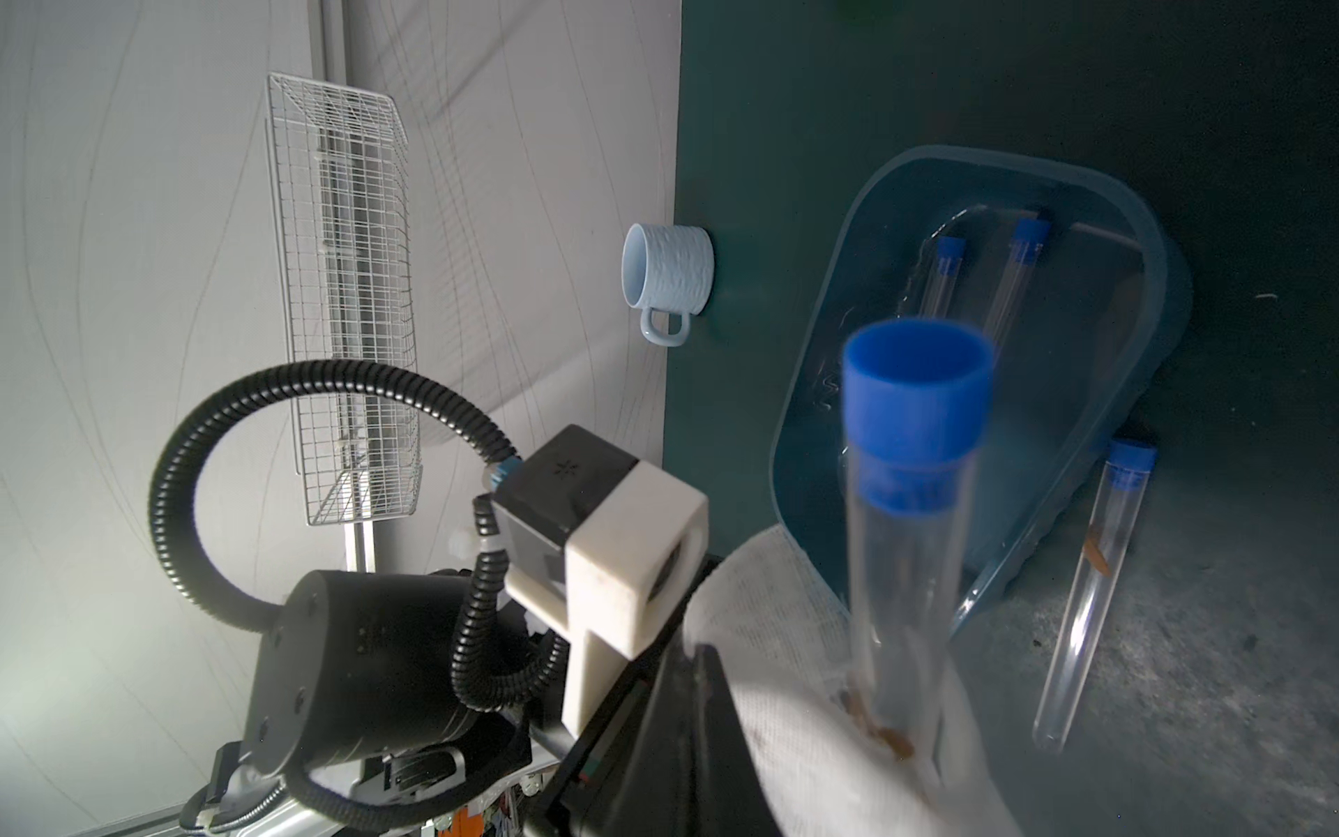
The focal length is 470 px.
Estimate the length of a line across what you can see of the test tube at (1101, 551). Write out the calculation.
Actual size ≈ 16.2 cm
Opposite edges: (1040, 749), (1136, 441)
Apparent size = √((1136 - 1040)² + (749 - 441)²) = 323 px
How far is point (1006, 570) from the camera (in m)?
0.226
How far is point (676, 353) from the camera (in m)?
0.650
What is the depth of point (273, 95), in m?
0.469
